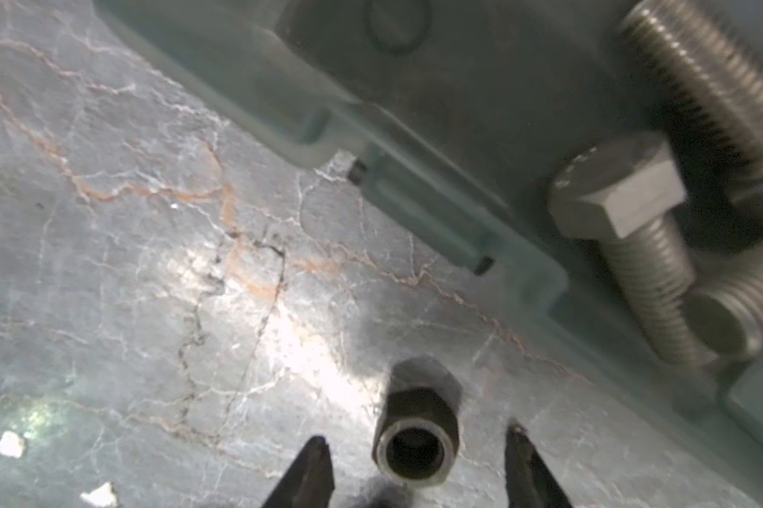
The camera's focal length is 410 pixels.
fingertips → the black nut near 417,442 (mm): 19
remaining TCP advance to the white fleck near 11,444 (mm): 20
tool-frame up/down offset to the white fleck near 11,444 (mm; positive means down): 20
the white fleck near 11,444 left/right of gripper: left
